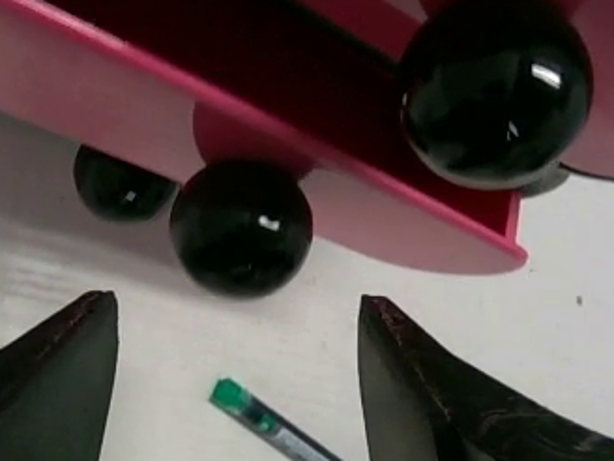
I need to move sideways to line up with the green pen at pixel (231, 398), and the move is 6 mm left.
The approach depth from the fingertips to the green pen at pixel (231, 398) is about 38 mm.
